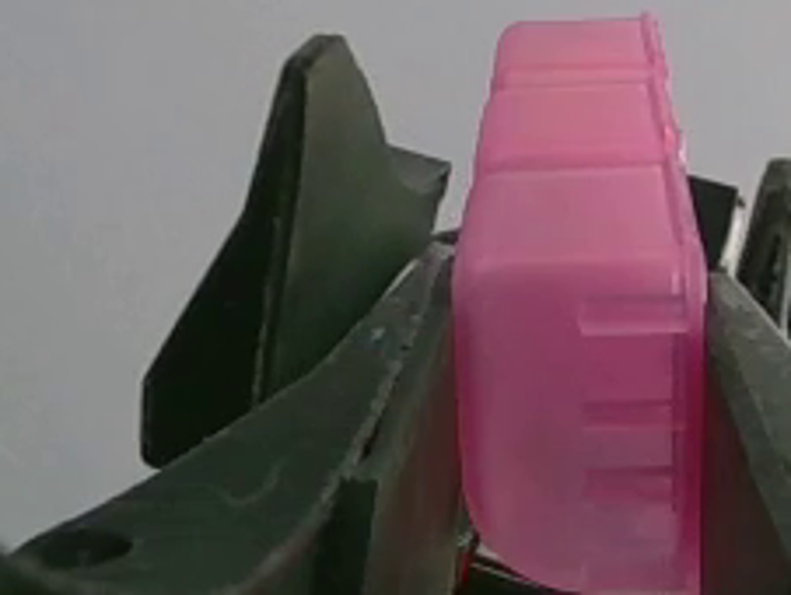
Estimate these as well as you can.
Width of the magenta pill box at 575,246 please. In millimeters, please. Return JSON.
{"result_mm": 22}
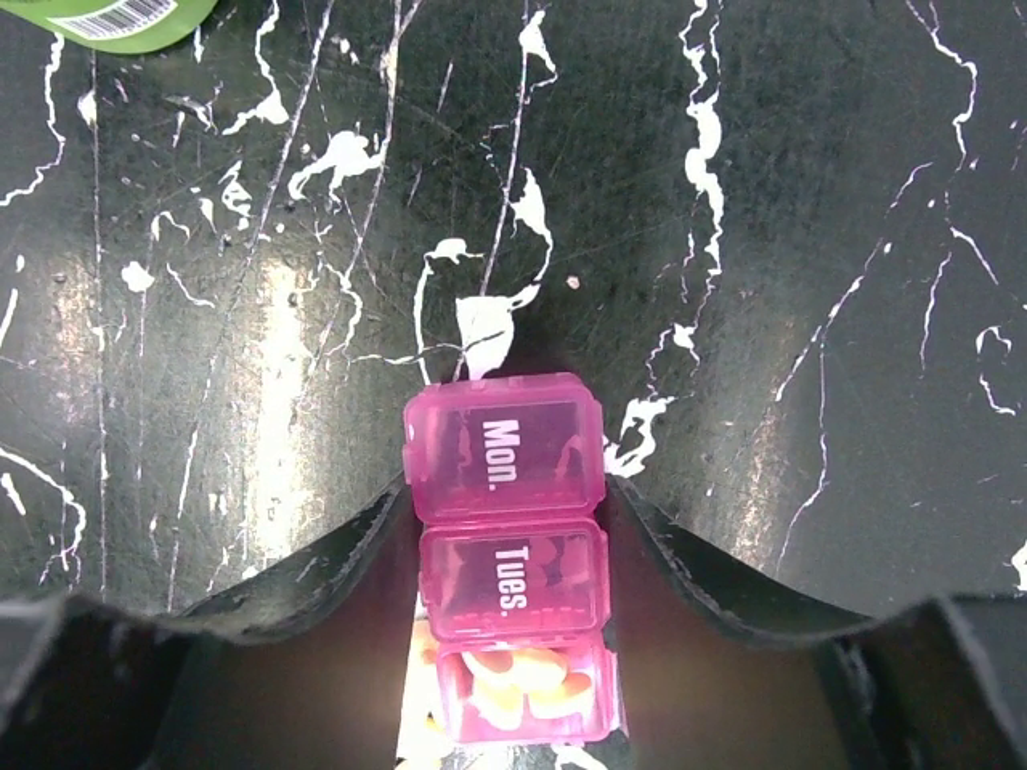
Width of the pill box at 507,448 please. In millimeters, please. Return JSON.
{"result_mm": 29}
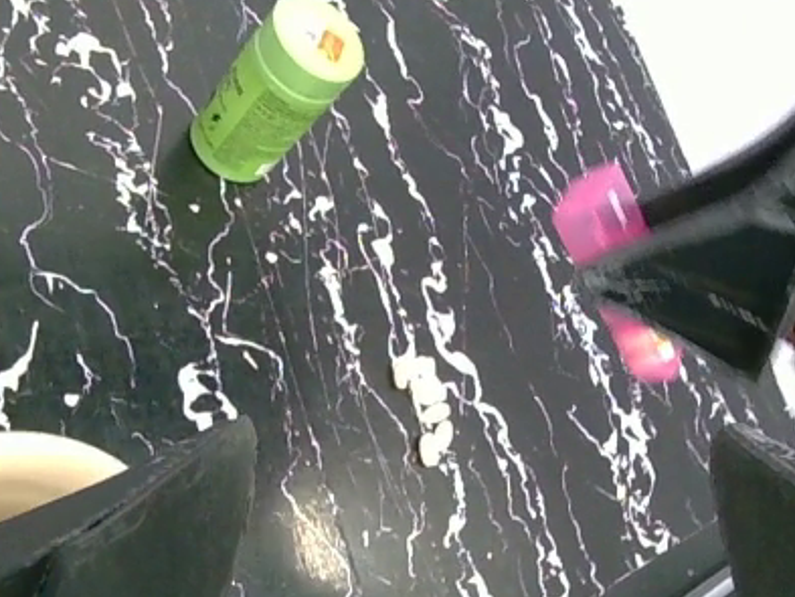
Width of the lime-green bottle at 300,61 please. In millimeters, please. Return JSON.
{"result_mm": 47}
